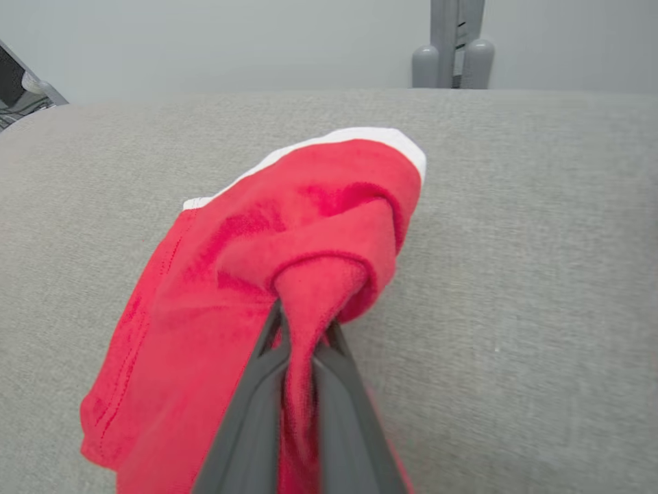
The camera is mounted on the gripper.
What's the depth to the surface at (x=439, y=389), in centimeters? Roughly 16.0 cm.
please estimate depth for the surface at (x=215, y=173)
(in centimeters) Roughly 29.5 cm.
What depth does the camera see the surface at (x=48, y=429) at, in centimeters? Roughly 19.9 cm.
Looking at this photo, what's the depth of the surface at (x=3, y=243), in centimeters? Roughly 32.6 cm.
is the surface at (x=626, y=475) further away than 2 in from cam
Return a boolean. True
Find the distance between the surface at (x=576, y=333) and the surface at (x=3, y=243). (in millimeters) Roughly 494 mm.
